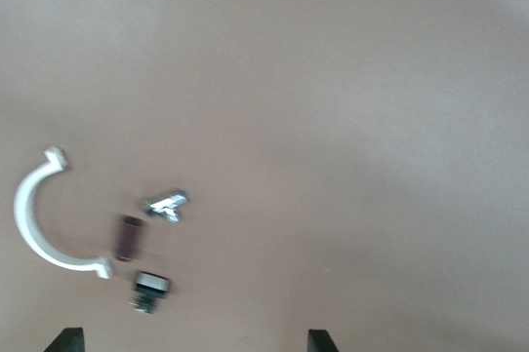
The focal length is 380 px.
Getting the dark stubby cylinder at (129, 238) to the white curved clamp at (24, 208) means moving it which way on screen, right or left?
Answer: left
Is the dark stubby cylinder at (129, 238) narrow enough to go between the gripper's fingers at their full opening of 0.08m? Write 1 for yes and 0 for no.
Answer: 1
